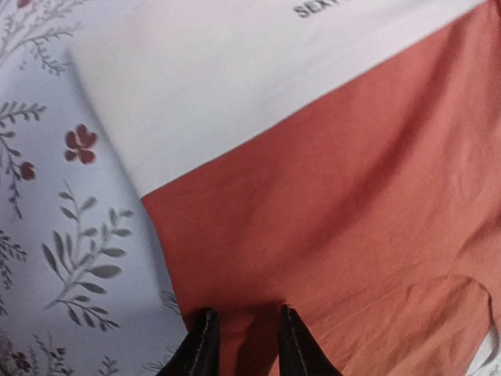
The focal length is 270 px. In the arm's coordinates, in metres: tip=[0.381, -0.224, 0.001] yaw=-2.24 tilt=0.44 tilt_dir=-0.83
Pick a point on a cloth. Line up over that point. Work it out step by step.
Cloth: at (354, 215)
Where the gripper would land: (248, 317)
Offset right in the picture ~ 0.041 m
Offset up in the picture ~ 0.040 m
Picture right, in the arm's axes = (cos(yaw), sin(yaw)) = (cos(-2.24), sin(-2.24)) = (-0.620, -0.784)
Picture up, in the arm's axes = (-sin(yaw), cos(yaw)) = (0.784, -0.620)
Move = offset right * picture right + offset up * picture up = 0.041 * (-0.620, -0.784) + 0.040 * (0.784, -0.620) = (0.006, -0.057) m
Target = tip + move = (0.381, -0.224) + (0.006, -0.057) = (0.387, -0.281) m
Length of the move = sqrt(0.006**2 + (-0.057)**2) = 0.057 m
Lined up before the move (within 0.02 m)? 0.057 >= 0.02, so no
